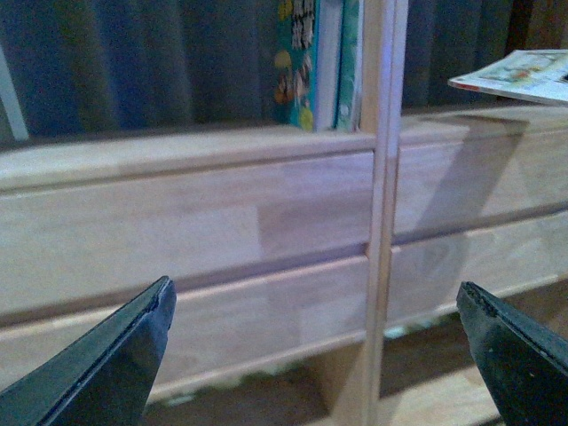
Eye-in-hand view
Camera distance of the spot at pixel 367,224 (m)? Roughly 0.497 meters.
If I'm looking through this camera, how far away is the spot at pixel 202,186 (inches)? About 15.9 inches from the camera.
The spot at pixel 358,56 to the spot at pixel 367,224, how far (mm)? I'd say 223 millimeters.
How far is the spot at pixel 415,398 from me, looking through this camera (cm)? 84.3 centimeters, roughly.
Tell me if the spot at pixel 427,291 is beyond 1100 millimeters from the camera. no
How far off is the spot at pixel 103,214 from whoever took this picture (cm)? Roughly 37.9 centimeters from the viewpoint.
